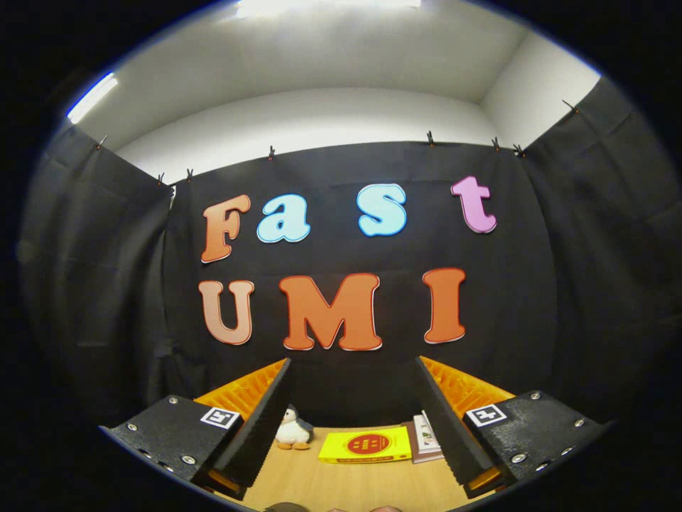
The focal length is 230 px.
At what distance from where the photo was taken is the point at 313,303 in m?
0.800

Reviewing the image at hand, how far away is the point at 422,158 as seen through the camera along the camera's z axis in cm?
83.5

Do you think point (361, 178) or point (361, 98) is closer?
point (361, 178)

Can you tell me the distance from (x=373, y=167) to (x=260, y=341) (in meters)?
0.907

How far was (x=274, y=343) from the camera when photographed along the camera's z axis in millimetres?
806

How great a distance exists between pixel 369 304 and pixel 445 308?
260 millimetres

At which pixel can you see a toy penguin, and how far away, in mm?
(293, 430), 495 mm

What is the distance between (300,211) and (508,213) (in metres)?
0.808

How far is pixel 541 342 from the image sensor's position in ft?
1.900

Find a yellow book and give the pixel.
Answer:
(366, 446)

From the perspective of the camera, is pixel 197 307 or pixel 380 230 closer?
pixel 380 230

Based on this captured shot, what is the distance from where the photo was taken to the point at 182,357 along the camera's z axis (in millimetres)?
897

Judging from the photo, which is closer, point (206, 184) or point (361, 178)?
point (361, 178)

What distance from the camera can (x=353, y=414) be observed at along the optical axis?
67.8 centimetres

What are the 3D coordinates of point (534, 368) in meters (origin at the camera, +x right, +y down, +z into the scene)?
(0.751, 0.495, 0.563)

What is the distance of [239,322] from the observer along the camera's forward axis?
33.83 inches

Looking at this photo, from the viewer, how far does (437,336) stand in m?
0.691

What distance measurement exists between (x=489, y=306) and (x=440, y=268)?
0.243 metres

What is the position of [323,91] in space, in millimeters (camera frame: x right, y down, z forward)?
(-150, -1376, 1283)
